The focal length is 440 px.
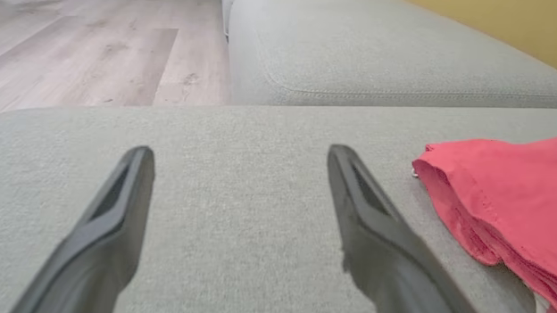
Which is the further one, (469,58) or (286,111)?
(469,58)

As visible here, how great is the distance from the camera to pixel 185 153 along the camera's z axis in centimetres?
36.0

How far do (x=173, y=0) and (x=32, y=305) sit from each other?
11.006ft

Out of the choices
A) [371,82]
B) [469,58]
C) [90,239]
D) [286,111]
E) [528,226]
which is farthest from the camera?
[469,58]

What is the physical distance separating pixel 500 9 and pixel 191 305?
1058 mm

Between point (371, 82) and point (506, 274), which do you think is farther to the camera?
point (371, 82)

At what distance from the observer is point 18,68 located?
1.626 metres

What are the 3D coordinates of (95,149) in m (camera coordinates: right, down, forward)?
(-0.160, -0.006, 0.367)

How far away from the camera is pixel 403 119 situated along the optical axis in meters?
0.459

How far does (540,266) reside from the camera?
8.78 inches

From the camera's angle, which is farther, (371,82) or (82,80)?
(82,80)

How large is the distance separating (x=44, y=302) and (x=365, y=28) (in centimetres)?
87.3

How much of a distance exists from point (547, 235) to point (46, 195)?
314 mm

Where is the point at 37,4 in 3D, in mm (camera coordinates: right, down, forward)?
(-1652, -1049, 2778)

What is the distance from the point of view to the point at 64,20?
2.354 meters

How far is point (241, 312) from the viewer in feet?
0.743

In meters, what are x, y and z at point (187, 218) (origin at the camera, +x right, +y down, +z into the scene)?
(-0.060, 0.040, 0.286)

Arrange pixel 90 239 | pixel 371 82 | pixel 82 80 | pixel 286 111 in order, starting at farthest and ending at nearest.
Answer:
pixel 82 80 → pixel 371 82 → pixel 286 111 → pixel 90 239

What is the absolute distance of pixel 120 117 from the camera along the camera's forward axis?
1.438 feet

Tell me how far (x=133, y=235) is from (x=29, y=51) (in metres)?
2.112

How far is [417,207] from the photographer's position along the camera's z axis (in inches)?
12.12

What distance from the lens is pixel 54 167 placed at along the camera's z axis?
1.104 feet

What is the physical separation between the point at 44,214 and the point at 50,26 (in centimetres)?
239.1
